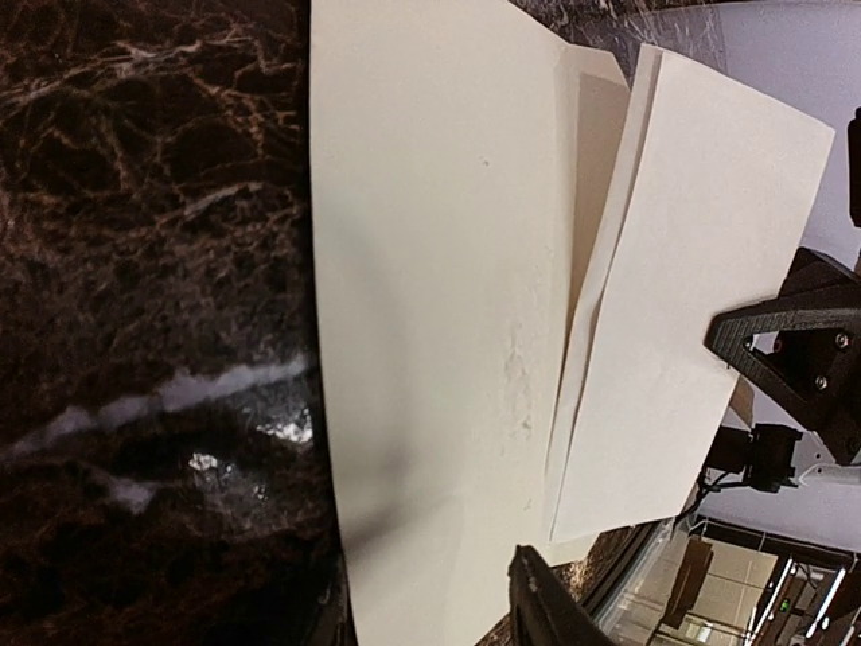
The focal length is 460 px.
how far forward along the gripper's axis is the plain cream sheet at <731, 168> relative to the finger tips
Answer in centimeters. Approximately 8 cm
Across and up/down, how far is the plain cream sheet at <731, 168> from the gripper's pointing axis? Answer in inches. 4 in to the right, 3 in up
